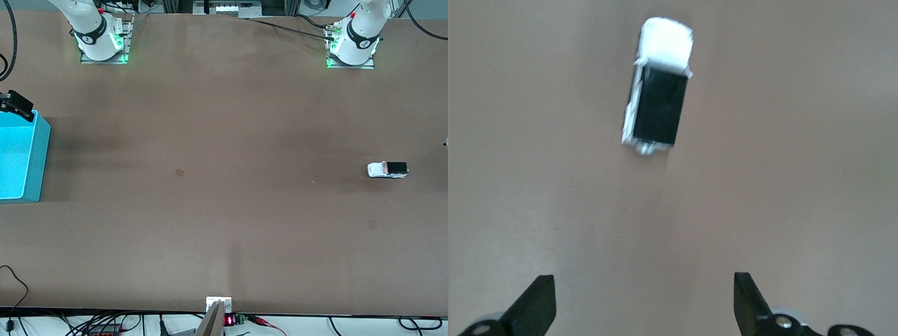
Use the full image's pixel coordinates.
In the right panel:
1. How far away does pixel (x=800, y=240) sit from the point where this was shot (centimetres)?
43cm.
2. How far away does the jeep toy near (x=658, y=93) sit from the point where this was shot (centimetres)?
30cm.
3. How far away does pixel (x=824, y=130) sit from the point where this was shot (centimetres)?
40cm.
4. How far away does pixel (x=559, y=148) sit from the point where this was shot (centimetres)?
31cm.
